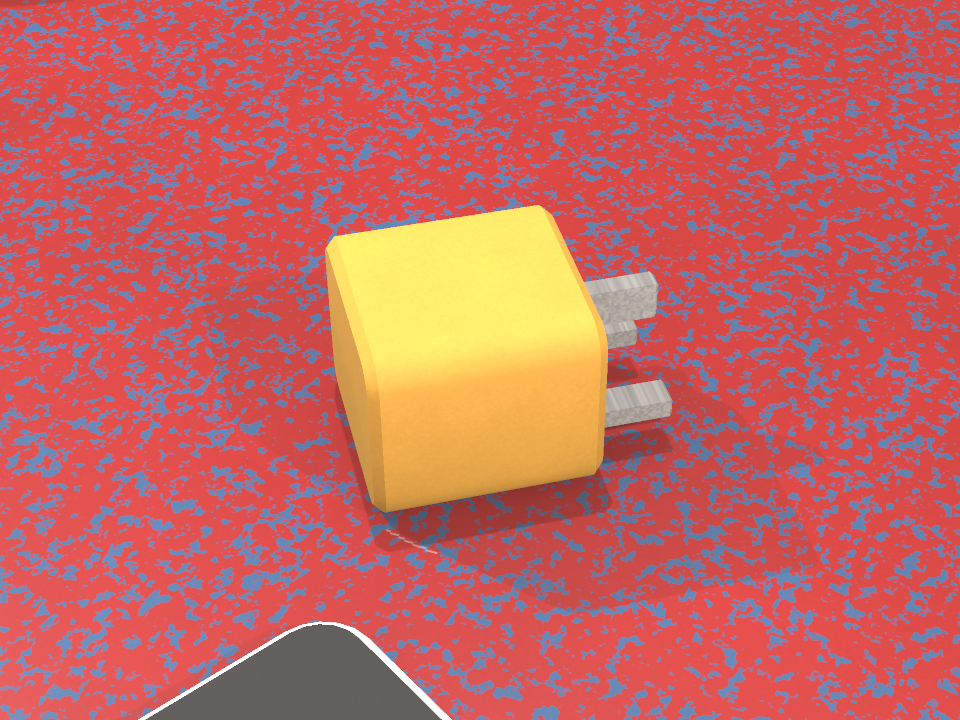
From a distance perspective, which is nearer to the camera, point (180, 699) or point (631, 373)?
point (180, 699)

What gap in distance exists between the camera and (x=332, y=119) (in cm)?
44.2

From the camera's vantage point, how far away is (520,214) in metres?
0.347

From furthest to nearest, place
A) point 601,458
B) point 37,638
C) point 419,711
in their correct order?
point 601,458, point 37,638, point 419,711

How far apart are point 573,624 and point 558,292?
60 mm

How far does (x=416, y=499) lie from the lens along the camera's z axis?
335 mm

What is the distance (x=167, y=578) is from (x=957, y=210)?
7.81 inches

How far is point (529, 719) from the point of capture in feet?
0.995

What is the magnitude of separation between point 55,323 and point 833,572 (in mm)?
170

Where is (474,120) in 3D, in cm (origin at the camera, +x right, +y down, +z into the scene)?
(-0.1, -5.8, 44.1)

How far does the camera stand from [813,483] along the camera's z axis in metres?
0.345

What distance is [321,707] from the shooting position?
0.968 ft

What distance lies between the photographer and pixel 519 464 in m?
0.335

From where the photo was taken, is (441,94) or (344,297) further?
(441,94)

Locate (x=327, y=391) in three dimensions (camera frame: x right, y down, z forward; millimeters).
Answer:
(-31, 6, 366)

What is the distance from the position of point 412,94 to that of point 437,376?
0.150m

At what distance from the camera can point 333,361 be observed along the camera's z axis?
0.373 metres

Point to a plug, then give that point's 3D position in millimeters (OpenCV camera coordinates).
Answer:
[479,356], at (0, -1, 318)
